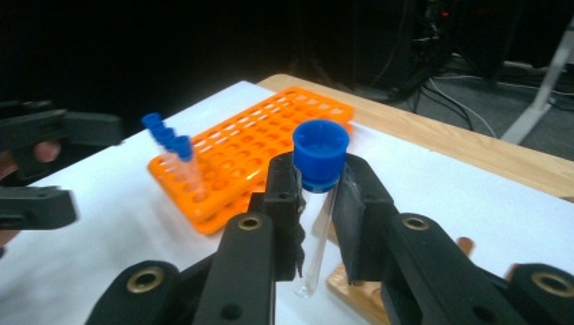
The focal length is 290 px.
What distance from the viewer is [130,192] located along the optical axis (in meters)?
0.384

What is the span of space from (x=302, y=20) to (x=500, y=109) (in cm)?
108.7

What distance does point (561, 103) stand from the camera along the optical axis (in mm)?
1397

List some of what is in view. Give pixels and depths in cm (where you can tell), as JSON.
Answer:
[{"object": "blue cap", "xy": [321, 155], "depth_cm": 7.7}, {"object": "wooden rack", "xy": [352, 290]}]

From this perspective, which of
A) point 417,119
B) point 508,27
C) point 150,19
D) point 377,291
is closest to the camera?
point 377,291

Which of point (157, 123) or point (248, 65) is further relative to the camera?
point (248, 65)

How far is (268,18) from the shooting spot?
1.443 meters

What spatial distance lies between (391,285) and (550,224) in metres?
0.292

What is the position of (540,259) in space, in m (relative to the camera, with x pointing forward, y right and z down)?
(0.245, 0.214, 0.081)

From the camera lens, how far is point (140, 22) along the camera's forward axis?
3.127 ft

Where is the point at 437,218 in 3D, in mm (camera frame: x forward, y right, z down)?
(290, 151, 55)

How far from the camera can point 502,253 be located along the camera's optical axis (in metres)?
0.253

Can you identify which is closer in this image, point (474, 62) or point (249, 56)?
point (249, 56)

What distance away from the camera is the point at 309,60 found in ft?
5.093

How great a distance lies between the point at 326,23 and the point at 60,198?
58.26 inches

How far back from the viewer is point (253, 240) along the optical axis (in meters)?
0.065

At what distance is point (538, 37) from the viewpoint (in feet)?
5.284
